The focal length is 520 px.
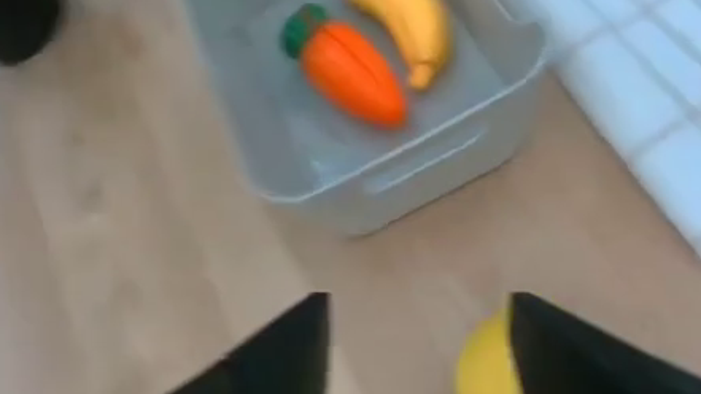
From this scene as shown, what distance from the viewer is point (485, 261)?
25.4 cm

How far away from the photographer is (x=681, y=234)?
8.93 inches

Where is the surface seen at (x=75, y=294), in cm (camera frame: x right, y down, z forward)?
(-17.1, 6.1, 32.6)

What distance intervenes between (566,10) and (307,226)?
6.98 inches

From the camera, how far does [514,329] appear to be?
0.100 m

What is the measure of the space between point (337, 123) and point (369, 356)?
13.3 centimetres

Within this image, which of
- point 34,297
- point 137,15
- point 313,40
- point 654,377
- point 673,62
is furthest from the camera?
point 137,15

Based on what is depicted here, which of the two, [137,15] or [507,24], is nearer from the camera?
[507,24]

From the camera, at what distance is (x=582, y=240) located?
0.242 m

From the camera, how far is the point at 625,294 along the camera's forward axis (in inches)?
8.97

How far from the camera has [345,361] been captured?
25.8 centimetres

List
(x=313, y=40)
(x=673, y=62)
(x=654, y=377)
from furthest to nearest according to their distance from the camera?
(x=313, y=40)
(x=673, y=62)
(x=654, y=377)

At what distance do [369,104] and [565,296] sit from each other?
13.7 cm

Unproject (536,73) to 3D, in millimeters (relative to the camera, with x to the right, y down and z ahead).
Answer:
(70, -46, 193)

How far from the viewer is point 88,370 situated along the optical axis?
0.304 metres

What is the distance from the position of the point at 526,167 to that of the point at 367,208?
8.9 centimetres

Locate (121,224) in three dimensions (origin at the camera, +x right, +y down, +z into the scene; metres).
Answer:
(-0.145, 0.018, 0.333)

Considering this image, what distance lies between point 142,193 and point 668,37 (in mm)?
309

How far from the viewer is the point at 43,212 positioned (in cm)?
35.7

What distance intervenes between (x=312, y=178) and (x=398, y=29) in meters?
0.094

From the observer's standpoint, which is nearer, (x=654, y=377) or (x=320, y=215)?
(x=654, y=377)

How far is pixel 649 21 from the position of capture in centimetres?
24.9

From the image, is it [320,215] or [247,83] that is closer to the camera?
[320,215]
